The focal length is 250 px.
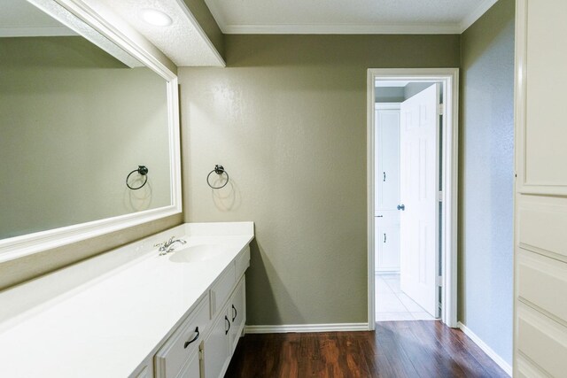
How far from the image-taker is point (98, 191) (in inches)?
50.7

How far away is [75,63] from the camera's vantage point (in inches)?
46.1

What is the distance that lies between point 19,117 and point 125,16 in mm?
851

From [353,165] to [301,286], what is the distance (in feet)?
3.62

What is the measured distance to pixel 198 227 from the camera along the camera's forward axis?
2061mm

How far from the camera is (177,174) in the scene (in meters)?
2.01

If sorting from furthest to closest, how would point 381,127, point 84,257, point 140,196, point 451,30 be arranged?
point 381,127
point 451,30
point 140,196
point 84,257

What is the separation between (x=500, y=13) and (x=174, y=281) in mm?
2580

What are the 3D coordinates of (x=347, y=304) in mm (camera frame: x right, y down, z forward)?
(543, 973, 2104)

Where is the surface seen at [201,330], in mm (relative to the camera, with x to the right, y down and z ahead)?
(-354, 613, 1077)

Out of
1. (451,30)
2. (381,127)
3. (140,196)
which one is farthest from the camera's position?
(381,127)

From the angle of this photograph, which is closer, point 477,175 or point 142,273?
point 142,273

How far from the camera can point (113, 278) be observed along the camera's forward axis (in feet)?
3.92

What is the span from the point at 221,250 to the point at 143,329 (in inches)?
38.1

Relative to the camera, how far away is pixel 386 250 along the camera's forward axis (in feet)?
11.1

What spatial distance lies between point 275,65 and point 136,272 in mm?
1765

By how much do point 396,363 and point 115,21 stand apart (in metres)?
2.76

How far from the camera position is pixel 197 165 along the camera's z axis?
2068 millimetres

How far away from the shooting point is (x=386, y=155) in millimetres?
3348

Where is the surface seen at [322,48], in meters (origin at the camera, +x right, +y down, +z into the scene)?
(0.32, -1.16, 2.04)

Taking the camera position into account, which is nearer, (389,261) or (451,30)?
(451,30)

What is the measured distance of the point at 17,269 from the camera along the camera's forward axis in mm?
888

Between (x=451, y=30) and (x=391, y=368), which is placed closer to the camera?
(x=391, y=368)
